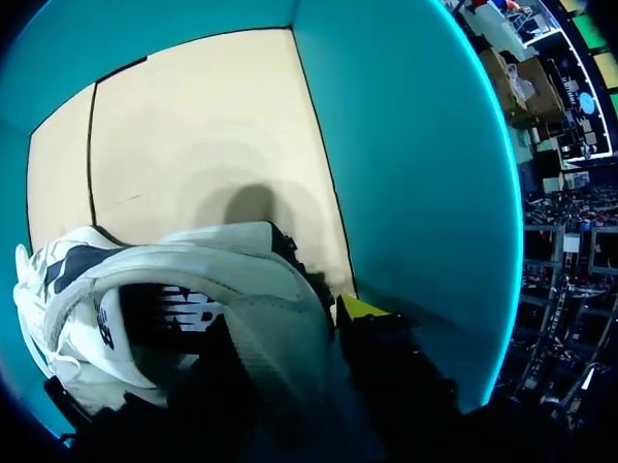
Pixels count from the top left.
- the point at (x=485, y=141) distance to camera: 4 centimeters
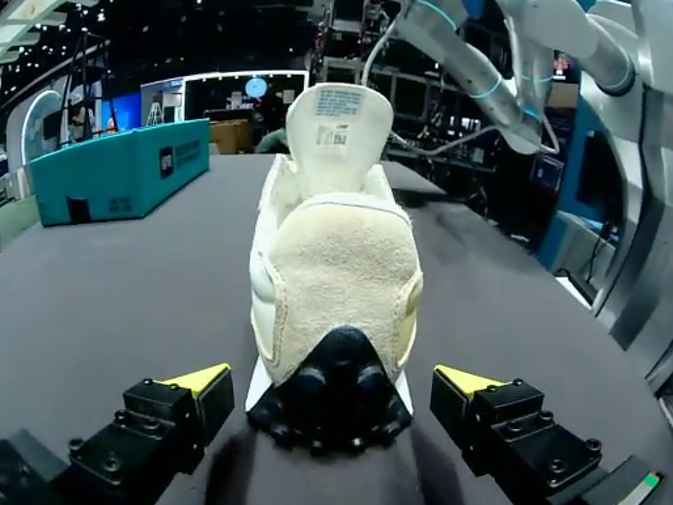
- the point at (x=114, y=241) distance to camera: 29 centimeters
